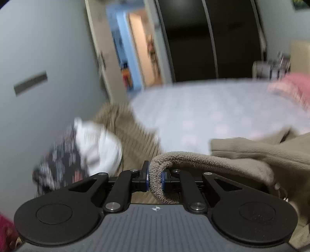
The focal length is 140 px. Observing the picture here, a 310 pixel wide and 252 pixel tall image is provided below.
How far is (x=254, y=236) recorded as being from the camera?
0.03 meters

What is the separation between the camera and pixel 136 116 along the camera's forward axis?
0.96 meters

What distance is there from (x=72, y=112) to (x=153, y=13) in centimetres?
185.2

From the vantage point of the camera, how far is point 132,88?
11.998ft

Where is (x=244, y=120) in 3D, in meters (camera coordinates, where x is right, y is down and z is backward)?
(0.456, -0.051, -0.647)

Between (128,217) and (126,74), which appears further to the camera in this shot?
(126,74)

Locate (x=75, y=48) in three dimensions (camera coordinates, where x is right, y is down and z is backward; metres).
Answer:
(-0.963, -0.988, -1.352)

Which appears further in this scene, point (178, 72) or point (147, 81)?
point (147, 81)

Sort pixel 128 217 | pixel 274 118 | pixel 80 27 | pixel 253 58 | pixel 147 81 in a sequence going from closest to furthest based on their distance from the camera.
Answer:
pixel 128 217 → pixel 274 118 → pixel 80 27 → pixel 253 58 → pixel 147 81

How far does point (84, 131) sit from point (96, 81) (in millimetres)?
1708

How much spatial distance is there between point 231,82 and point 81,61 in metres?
1.71

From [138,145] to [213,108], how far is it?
2.024ft

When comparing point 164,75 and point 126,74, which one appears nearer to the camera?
point 164,75

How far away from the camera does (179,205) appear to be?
0.06 metres

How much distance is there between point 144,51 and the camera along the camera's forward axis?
3.38 meters

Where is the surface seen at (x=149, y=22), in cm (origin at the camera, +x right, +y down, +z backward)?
(-9.5, -167.0, -179.7)

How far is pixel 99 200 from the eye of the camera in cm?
7.4

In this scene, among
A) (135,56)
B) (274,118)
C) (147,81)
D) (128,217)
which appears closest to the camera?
(128,217)

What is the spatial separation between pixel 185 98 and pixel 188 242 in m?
1.08

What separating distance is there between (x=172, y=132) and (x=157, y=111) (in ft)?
0.97

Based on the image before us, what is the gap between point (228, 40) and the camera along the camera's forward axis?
173.6 centimetres

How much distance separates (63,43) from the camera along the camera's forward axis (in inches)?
46.10

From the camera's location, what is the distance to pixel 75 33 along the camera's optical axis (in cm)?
129.1
